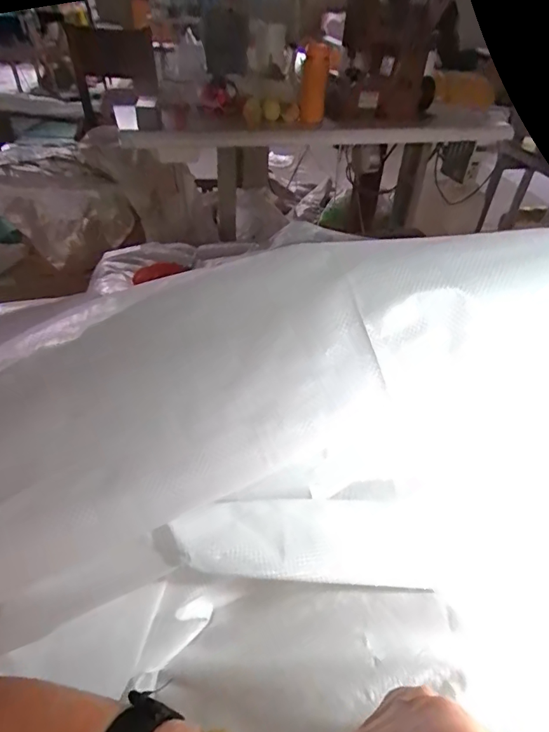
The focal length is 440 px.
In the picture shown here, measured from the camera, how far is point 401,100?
127.8cm

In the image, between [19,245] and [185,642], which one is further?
[19,245]

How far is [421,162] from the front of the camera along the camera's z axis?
60.68 inches

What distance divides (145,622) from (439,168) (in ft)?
5.52

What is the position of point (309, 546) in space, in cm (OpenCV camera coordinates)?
(2.1, 11.0, 26.7)

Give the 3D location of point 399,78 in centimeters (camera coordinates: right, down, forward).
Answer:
(35.9, -82.2, 125.8)

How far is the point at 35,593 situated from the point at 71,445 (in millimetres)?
91

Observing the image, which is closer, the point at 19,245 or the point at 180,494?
the point at 180,494

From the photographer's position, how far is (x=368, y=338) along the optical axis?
0.899 ft

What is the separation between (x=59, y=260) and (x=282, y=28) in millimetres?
1281

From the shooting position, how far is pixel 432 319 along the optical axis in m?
0.28

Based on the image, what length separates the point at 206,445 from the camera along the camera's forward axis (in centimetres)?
26.6

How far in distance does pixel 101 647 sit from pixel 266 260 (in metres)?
0.28

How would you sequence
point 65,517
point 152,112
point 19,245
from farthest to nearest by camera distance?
1. point 19,245
2. point 152,112
3. point 65,517

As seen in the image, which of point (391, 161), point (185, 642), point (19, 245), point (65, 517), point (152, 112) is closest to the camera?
point (65, 517)

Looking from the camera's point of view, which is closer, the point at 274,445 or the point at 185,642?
the point at 274,445

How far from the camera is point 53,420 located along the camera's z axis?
0.903 feet

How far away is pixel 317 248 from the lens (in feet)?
0.96

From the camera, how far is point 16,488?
0.26 metres

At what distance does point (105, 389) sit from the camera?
277 mm

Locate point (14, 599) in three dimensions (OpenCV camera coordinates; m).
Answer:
(-0.156, 0.140, 0.263)

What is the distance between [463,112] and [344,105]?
0.67 meters

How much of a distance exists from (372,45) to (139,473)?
4.708ft
